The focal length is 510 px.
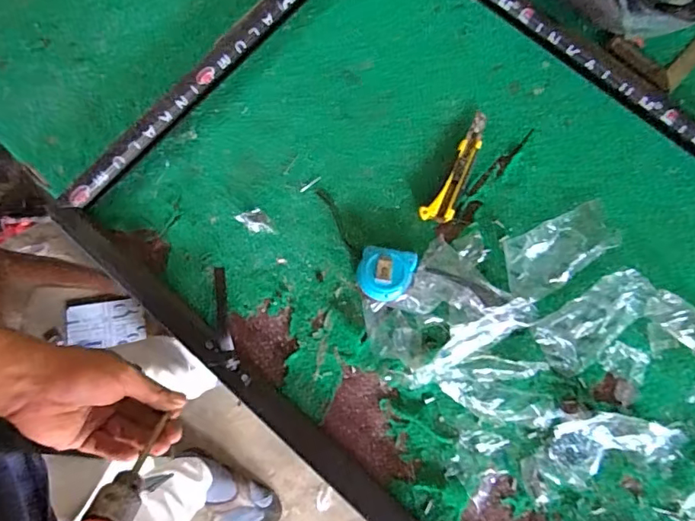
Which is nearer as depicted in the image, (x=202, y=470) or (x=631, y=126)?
(x=631, y=126)

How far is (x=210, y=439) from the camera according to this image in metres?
1.250

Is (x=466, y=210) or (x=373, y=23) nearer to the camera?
(x=466, y=210)

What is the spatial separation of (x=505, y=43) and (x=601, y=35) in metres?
0.140

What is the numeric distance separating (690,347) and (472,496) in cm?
32.4

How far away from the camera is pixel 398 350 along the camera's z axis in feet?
2.086

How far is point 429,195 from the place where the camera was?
0.675 meters

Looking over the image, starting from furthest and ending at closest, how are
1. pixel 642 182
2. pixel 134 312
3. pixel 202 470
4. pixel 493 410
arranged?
pixel 134 312 → pixel 202 470 → pixel 642 182 → pixel 493 410

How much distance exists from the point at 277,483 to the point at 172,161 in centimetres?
85.8

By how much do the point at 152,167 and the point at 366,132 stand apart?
0.299 m

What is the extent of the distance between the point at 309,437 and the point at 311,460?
1.05 inches

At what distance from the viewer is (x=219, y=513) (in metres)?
1.184

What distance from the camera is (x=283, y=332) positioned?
2.124 feet

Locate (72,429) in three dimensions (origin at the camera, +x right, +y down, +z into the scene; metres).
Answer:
(-0.233, 0.143, 0.427)

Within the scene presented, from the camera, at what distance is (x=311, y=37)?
0.742 m

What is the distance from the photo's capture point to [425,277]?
0.638 m

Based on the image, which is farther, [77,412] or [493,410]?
[493,410]

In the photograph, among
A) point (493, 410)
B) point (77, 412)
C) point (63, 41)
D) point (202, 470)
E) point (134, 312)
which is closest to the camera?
point (77, 412)

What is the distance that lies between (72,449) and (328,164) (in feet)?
1.466

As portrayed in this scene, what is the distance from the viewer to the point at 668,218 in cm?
68.0

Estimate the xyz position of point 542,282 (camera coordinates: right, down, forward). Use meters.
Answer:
(0.252, 0.028, 0.652)

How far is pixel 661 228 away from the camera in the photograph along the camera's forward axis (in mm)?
680

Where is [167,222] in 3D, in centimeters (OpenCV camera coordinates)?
(-24.1, -5.0, 67.6)
